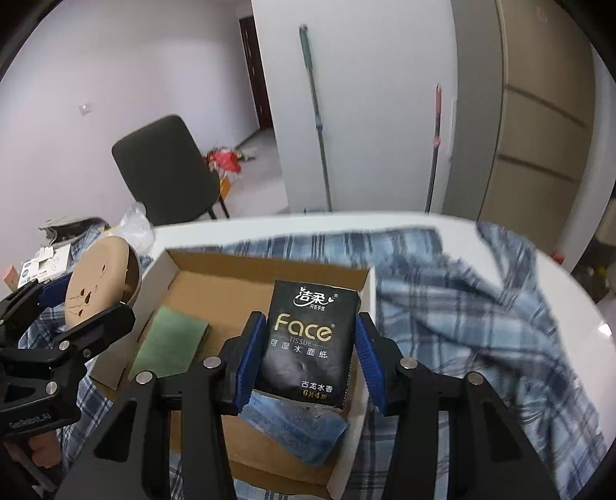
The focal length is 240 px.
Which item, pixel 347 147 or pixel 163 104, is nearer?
pixel 347 147

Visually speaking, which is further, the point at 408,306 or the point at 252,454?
the point at 408,306

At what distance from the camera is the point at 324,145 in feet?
3.751

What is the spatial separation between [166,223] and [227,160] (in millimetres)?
1382

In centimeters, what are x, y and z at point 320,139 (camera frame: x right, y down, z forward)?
(7.0, -60.0, 110.3)

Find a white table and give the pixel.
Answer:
[578, 291]

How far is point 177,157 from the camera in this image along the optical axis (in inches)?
32.33

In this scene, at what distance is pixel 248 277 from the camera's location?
250mm

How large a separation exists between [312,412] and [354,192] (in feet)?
4.226

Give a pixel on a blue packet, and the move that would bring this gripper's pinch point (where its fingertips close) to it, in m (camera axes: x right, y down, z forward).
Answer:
[295, 426], offset (-0.008, 0.075, -0.003)

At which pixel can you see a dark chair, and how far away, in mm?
(166, 168), 817 mm

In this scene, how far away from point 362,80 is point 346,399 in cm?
120.0

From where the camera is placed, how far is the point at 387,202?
1.297 m

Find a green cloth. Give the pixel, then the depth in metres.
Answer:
(169, 347), 0.196 metres

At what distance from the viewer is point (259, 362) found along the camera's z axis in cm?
10.0

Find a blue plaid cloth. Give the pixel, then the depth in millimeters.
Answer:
[454, 300], 179 millimeters

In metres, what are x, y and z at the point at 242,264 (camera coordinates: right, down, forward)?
(-0.066, 0.008, 0.237)

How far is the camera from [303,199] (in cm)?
142.0

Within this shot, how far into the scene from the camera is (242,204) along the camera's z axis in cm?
195.3

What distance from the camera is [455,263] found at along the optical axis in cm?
23.8

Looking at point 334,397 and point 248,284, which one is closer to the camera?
point 334,397

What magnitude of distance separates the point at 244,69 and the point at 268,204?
2757 millimetres
